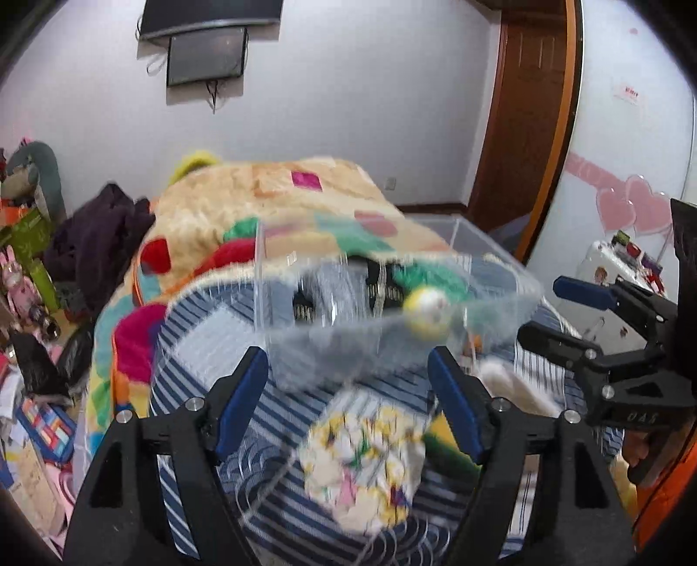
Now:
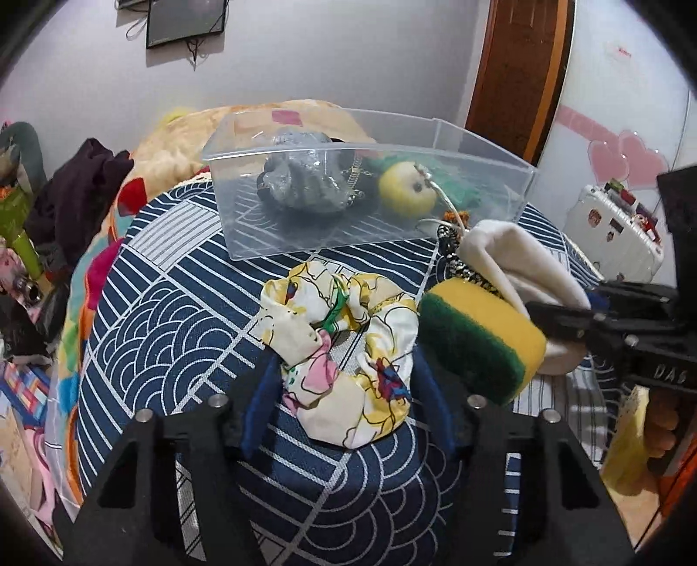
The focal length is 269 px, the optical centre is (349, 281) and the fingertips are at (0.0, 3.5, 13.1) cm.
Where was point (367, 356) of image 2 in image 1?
[383, 477]
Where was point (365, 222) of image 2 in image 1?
[390, 347]
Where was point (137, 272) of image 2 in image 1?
[185, 385]
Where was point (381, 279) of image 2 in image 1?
[400, 418]
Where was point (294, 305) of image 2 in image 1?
[332, 450]
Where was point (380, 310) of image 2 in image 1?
[397, 446]
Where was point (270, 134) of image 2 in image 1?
[304, 258]
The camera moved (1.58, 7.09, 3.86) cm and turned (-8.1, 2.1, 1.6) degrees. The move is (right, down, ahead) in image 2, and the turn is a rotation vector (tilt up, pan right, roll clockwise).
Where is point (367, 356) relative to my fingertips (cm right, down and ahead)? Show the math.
In image 1: (383, 477)
Lens distortion: too large to triangulate
Estimated depth ≈ 11.4 cm
Right of the camera = (x − centre x) × depth ÷ focal length = (367 − 349) × 11.4 ÷ 269 = 0.8 cm
Down from the camera = (y − centre y) × depth ÷ focal length = (356 − 281) × 11.4 ÷ 269 = 3.2 cm
From the fingertips = (right, down, depth) − fingertips = (0.8, 3.2, 11.4) − (0.0, 3.5, 13.1) = (0.8, -0.3, -1.7) cm
If I closed now, would that point be between the fingertips? yes
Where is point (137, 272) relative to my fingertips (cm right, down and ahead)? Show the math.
In image 1: (185, 385)
Lens distortion: too large to triangulate
Estimated depth ≈ 14.4 cm
Right of the camera ≈ -14.7 cm
Down from the camera ≈ -0.6 cm
From the fingertips = (right, down, depth) − fingertips = (-14.7, -0.6, 14.4) − (0.0, 3.5, 13.1) = (-14.7, -4.1, 1.3) cm
If I closed now, would that point be between the fingertips? no
